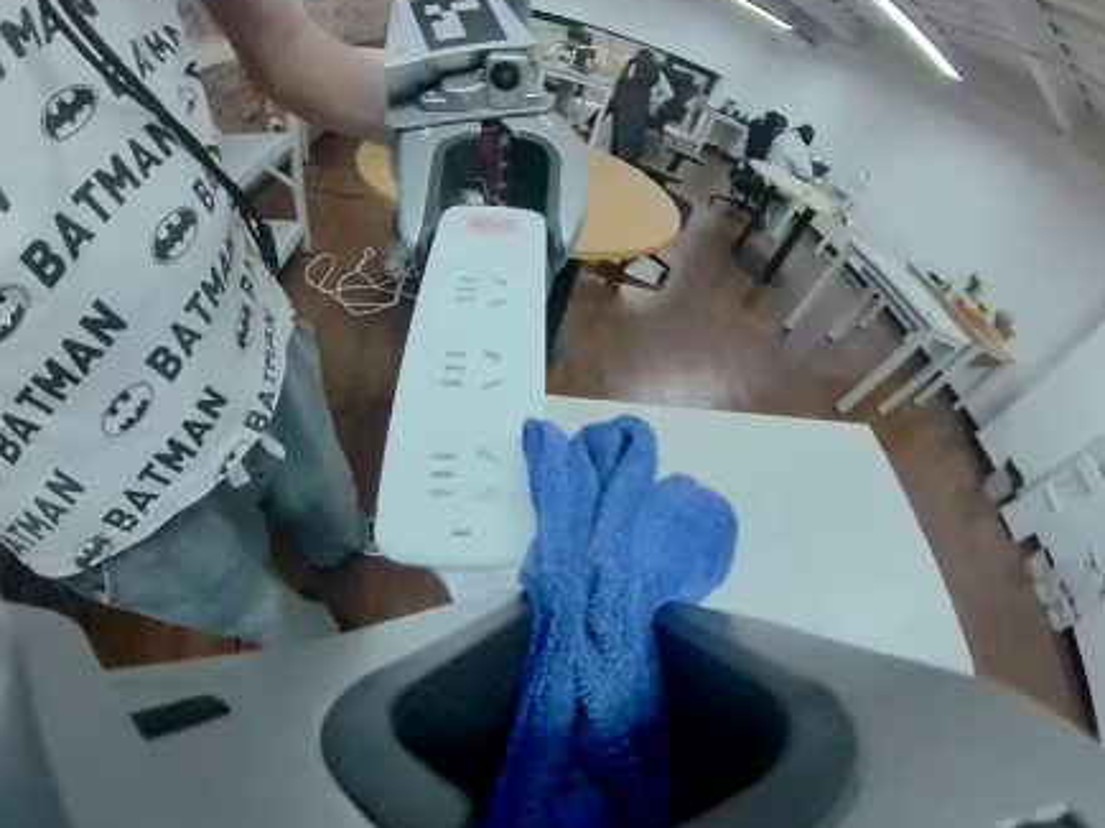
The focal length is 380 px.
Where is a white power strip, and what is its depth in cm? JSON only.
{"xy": [454, 503], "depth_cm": 11.3}
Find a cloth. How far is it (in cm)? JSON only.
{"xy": [625, 543], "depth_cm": 10.0}
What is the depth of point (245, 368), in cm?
23.1
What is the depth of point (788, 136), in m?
3.05
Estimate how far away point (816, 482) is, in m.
0.57
